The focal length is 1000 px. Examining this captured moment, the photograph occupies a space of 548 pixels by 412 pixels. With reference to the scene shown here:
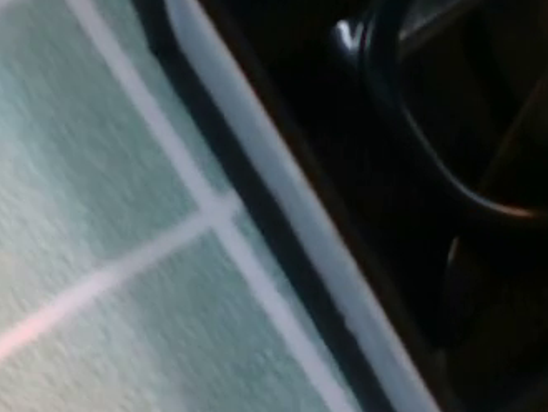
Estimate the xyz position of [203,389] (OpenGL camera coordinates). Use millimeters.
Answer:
(-9, -25, -135)

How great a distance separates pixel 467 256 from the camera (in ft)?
0.411

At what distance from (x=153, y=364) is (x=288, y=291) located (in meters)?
0.020

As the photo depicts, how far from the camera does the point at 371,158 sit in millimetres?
129

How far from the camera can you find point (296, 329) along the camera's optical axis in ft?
0.447

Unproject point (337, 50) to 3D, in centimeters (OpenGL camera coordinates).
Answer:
(0.8, 2.1, -13.2)

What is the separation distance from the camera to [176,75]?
0.142m

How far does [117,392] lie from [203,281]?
0.018 meters

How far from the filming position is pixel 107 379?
0.443ft

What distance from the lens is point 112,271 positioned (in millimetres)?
138

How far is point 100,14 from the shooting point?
144mm

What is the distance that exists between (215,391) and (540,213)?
0.049 m

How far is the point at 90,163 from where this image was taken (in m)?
0.140

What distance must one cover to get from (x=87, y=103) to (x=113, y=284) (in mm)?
26
